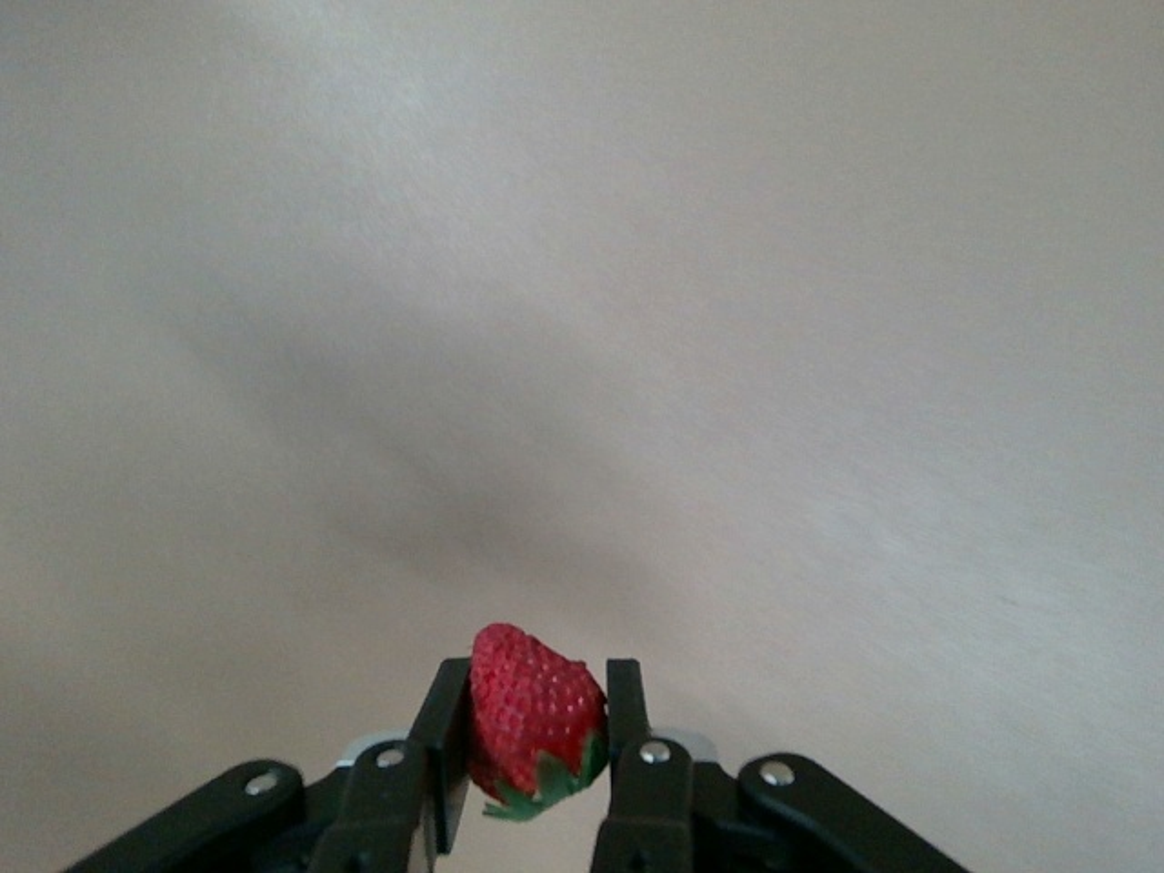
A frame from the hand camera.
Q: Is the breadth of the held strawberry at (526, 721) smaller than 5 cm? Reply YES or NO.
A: YES
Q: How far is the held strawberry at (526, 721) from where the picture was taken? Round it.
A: The camera is 13 cm from the held strawberry at (526, 721).
